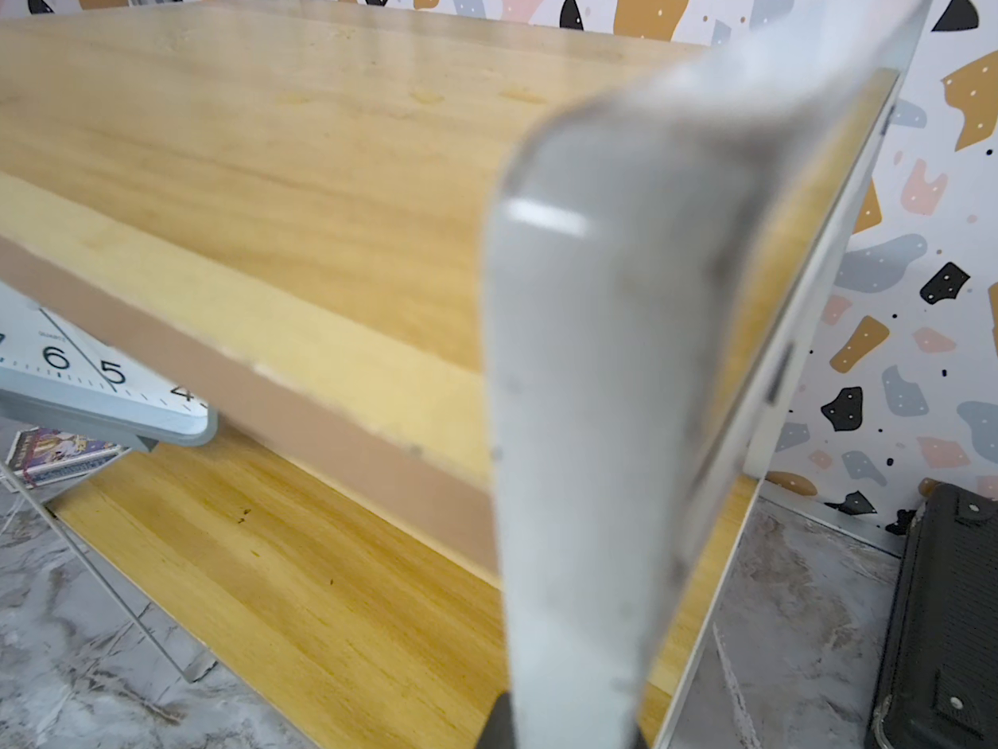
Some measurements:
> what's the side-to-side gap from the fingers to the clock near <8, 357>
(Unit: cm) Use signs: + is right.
-24.8
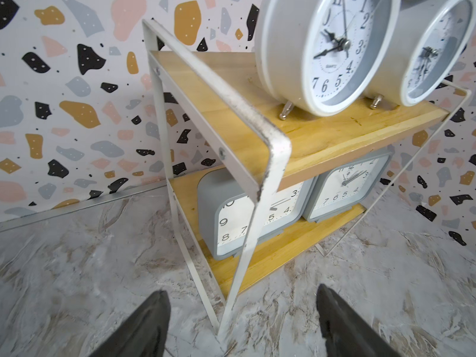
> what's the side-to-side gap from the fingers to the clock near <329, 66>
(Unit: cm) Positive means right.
5.7
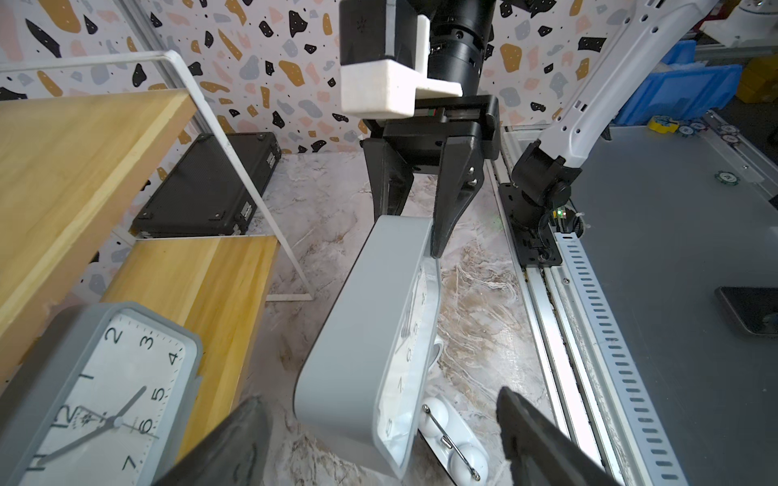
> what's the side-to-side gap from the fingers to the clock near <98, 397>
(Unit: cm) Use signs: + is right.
-19.0
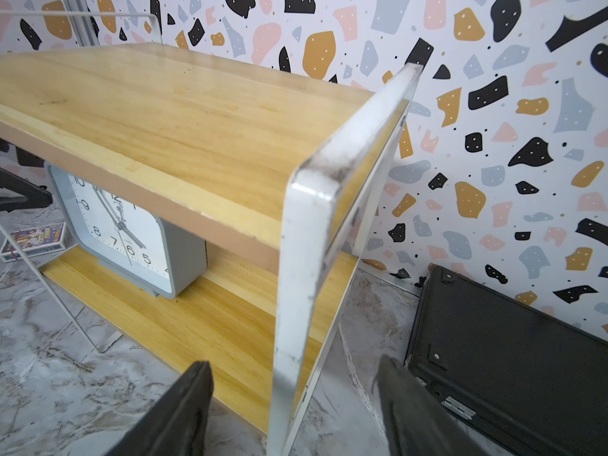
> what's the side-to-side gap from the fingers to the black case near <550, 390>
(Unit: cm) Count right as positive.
32.2
